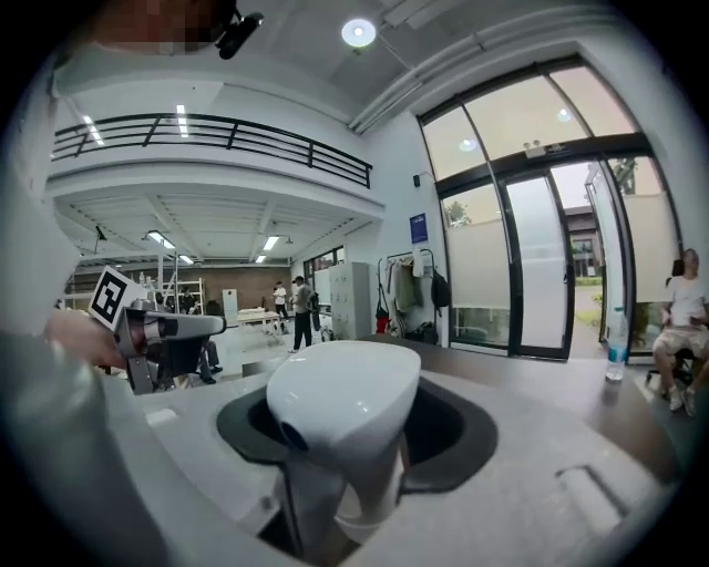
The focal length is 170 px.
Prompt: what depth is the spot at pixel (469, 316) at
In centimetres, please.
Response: 220.7 cm

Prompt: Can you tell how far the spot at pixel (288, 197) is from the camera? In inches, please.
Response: 79.4 in

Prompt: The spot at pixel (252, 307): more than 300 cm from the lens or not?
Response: Yes

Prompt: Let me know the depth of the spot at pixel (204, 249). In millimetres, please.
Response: 4138 mm

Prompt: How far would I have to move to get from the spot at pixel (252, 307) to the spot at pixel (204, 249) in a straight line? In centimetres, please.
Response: 265.8 cm

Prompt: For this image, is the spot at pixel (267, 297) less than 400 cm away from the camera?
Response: No

